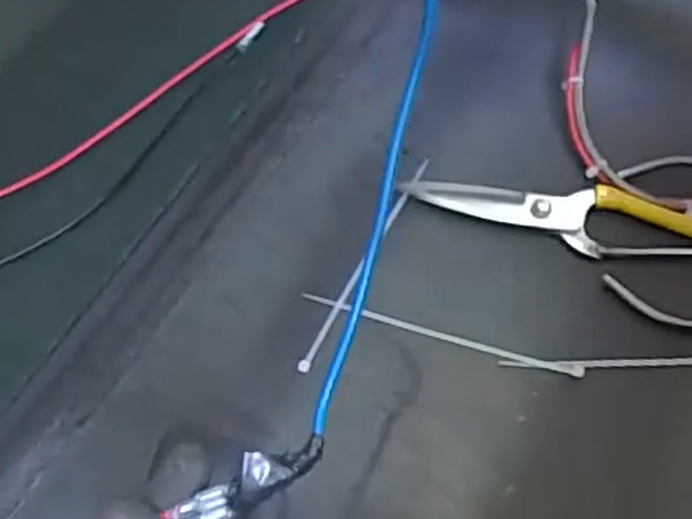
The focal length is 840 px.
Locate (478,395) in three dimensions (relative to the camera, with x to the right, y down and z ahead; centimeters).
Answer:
(6.6, 6.8, 41.8)

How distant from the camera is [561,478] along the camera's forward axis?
0.39 m

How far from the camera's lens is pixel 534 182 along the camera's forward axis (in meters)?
0.47

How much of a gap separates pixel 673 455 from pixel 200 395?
9.12 inches

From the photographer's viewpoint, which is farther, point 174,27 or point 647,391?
point 174,27

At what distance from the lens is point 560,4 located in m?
0.52

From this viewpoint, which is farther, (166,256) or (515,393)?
(166,256)

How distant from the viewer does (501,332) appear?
1.422 feet

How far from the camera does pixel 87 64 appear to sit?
1.868ft

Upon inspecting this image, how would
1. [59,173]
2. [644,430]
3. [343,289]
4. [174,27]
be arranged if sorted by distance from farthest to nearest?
[174,27], [59,173], [343,289], [644,430]

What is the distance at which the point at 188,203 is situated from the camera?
0.49 metres

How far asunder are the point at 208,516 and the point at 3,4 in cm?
45.7

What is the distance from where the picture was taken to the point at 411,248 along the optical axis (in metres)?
0.46

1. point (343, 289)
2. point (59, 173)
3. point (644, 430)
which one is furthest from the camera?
point (59, 173)

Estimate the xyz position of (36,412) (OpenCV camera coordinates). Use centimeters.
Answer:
(-15.7, 7.8, 42.7)

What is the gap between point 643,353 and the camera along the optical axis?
1.385 ft

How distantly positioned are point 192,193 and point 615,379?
0.26m

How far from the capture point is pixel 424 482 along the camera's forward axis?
0.40 metres

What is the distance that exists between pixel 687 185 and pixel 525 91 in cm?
11.1

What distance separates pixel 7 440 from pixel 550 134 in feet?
1.12

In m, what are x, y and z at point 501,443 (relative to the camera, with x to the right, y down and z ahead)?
(0.075, 0.088, 0.403)

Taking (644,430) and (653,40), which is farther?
(653,40)

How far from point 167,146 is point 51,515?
0.22m
